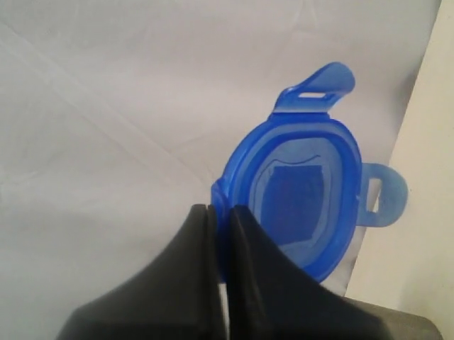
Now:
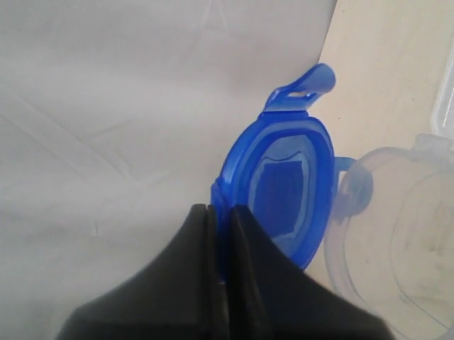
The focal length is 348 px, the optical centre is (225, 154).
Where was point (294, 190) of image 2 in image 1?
moved
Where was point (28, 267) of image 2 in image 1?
[118, 278]
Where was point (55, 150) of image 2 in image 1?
[145, 163]
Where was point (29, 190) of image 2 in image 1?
[120, 202]
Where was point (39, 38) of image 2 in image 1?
[131, 52]
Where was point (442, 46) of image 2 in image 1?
out of view
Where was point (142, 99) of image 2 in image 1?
[228, 109]
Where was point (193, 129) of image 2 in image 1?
hidden
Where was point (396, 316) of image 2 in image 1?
out of view
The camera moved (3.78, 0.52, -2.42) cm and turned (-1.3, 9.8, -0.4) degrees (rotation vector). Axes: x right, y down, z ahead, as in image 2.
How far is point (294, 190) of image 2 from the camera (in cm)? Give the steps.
Same point in image 1: it moved, so can't triangulate
Estimated depth ~ 16.6 cm
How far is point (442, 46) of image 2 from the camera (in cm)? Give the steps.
Same point in image 1: out of view, so can't triangulate
Estimated depth ~ 33.5 cm
